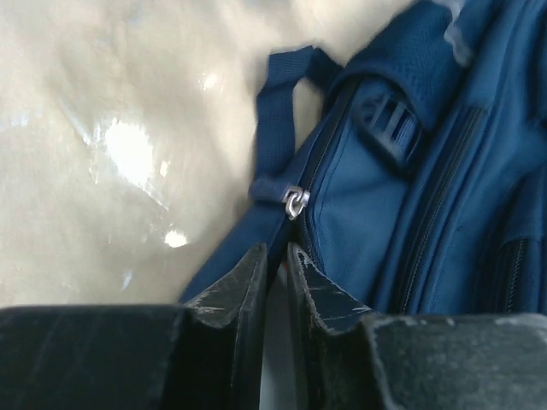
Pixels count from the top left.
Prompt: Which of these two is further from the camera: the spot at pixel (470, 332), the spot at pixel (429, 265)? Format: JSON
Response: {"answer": "spot at pixel (429, 265)"}

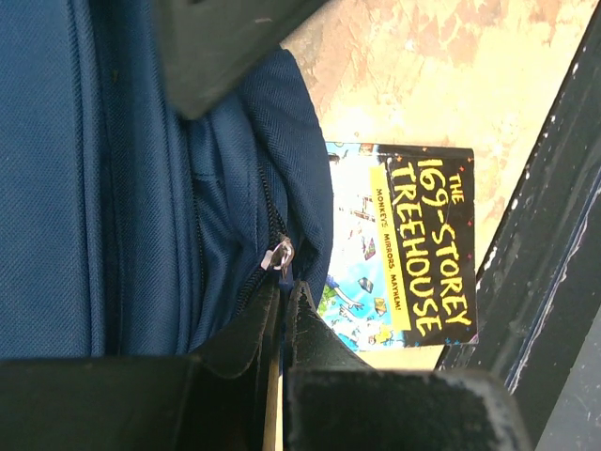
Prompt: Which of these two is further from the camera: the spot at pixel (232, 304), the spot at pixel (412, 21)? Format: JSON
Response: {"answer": "spot at pixel (412, 21)"}

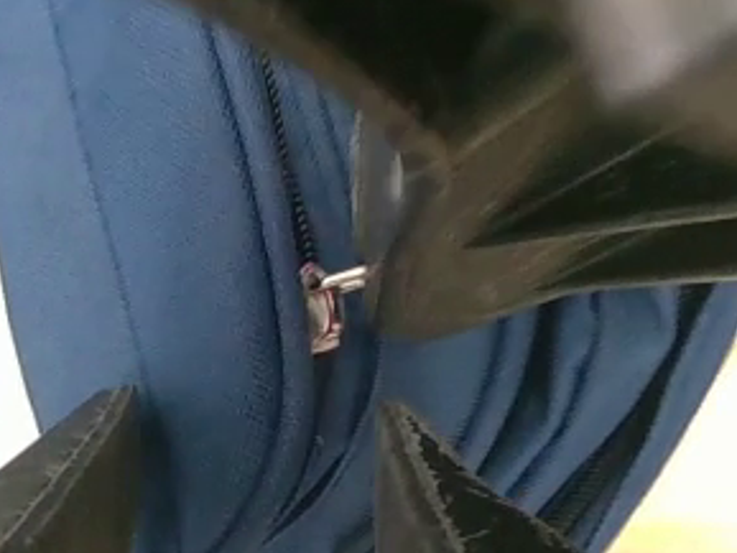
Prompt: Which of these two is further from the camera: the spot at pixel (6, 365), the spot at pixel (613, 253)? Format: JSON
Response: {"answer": "spot at pixel (6, 365)"}

